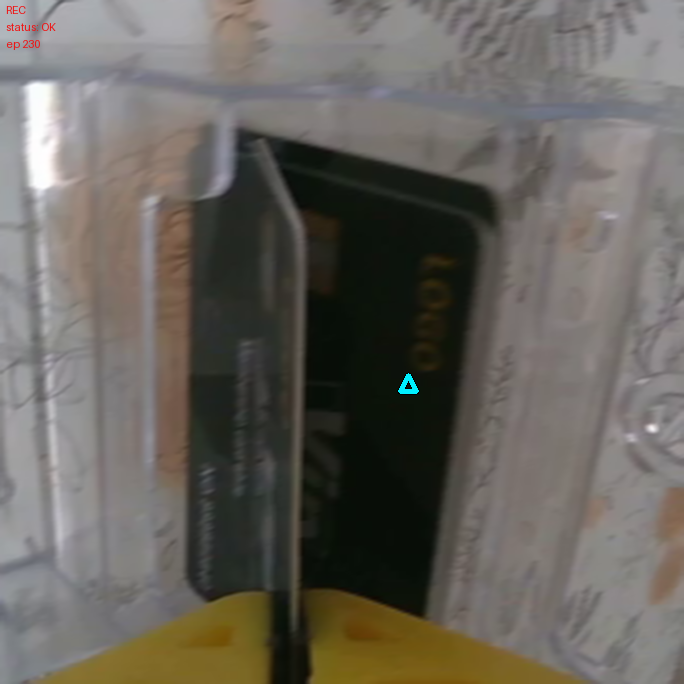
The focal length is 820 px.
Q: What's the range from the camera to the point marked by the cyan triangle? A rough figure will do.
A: 4 inches from the camera.
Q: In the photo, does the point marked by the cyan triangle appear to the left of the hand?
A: no
